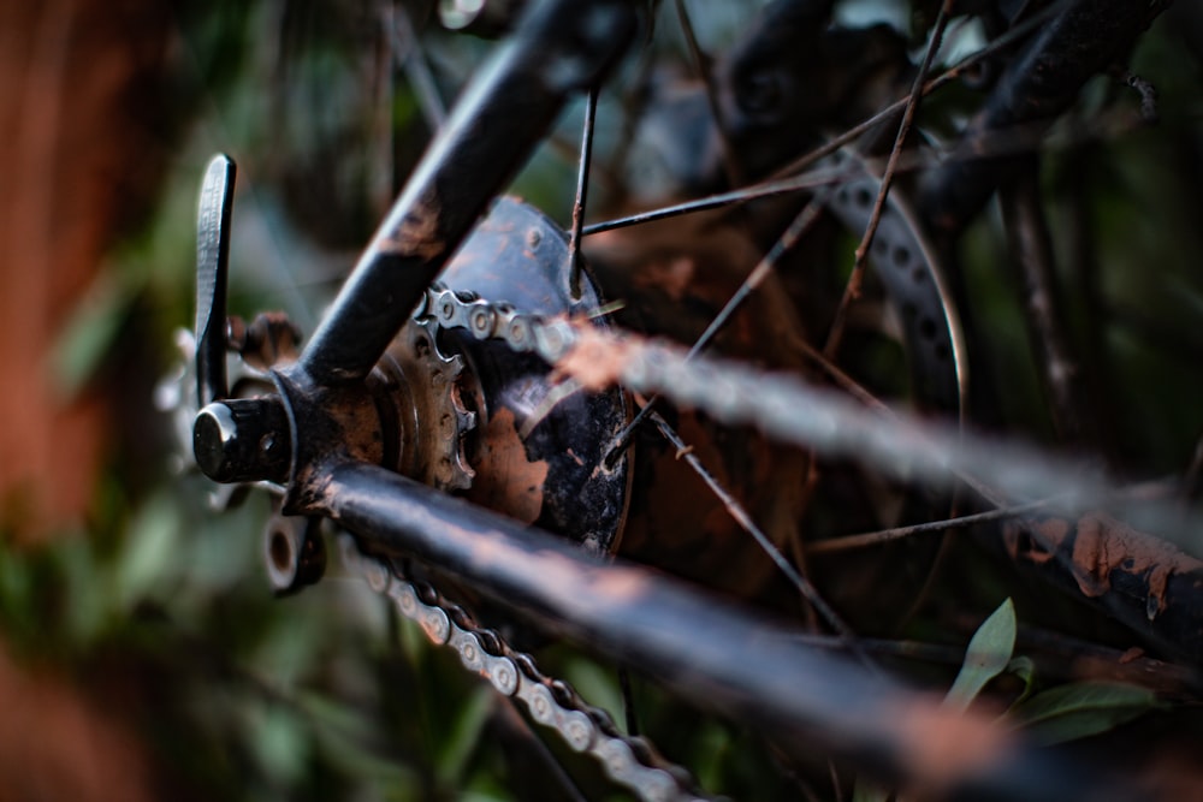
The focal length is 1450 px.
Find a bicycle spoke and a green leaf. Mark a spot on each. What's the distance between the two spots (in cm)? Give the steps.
Bicycle spoke: pixel (734, 306), depth ≈ 50.4 cm
Green leaf: pixel (1082, 710), depth ≈ 48.8 cm
Offset in the image plane ≈ 18.0 cm
Depth offset = 50.4 - 48.8 = 1.6 cm
Straight-line distance = √(offset in the image plane² + depth offset²) = √(18.0² + 1.6²) = 18.1 cm
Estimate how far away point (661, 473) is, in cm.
52.3
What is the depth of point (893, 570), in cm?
61.0
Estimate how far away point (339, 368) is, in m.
0.486
